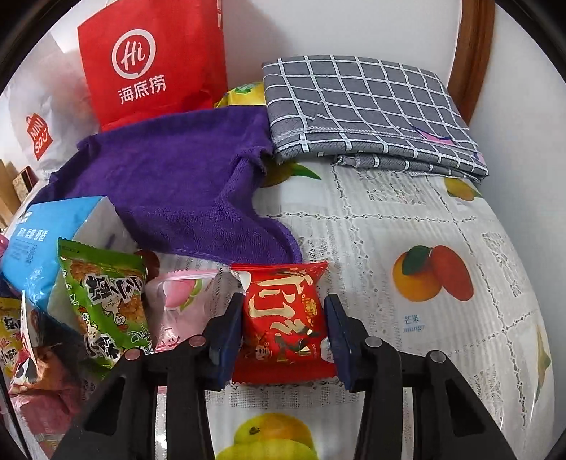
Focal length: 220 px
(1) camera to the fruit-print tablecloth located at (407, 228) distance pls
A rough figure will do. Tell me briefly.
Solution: The distance from the camera to the fruit-print tablecloth located at (407, 228) is 17cm.
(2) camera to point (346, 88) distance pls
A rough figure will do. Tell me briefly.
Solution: The distance from the camera to point (346, 88) is 27cm.
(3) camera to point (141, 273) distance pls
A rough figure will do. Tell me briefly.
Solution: The distance from the camera to point (141, 273) is 12cm.
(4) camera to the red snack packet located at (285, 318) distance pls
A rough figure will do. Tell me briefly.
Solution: The distance from the camera to the red snack packet located at (285, 318) is 10cm.
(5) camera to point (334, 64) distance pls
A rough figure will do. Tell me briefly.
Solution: The distance from the camera to point (334, 64) is 28cm.
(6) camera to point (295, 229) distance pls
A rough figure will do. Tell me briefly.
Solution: The distance from the camera to point (295, 229) is 17cm.
